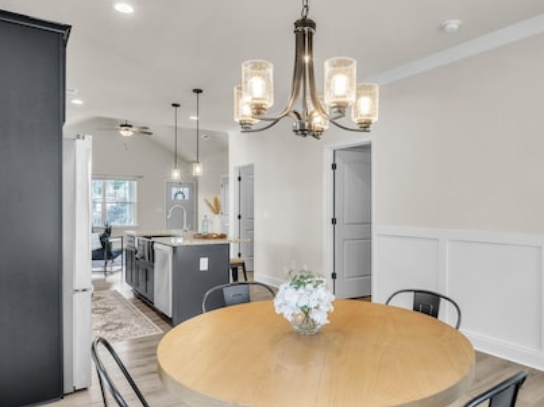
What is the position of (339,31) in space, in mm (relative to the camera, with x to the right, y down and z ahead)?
(550, -1382, 3262)

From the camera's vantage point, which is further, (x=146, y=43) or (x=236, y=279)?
(x=236, y=279)

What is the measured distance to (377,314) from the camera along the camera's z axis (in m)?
1.93

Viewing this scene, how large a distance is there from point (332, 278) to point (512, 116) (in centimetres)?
294

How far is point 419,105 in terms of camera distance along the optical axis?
3.90 metres

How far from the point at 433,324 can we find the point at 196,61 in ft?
10.9

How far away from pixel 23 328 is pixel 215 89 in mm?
3330

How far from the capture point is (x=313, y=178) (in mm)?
5528

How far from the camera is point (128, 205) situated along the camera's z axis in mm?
11377

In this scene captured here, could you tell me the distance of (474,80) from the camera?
3403mm

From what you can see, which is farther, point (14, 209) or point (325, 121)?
point (14, 209)

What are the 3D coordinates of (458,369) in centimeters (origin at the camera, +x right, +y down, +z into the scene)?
(60, 53, 126)

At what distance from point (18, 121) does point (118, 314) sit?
293 centimetres

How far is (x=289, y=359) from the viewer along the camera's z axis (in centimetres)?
140

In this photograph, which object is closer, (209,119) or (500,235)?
(500,235)

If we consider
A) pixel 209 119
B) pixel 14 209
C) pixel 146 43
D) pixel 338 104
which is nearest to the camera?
pixel 338 104

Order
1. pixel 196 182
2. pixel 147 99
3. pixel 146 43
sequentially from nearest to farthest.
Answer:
pixel 146 43
pixel 147 99
pixel 196 182

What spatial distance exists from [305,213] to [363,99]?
3585 mm

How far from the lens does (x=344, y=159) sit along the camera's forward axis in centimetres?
534

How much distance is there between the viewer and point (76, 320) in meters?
2.92

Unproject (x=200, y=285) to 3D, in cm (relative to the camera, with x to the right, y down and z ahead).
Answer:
(-74, 86, 445)

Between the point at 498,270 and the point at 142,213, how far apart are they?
9.78 m

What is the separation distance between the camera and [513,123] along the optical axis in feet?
10.2
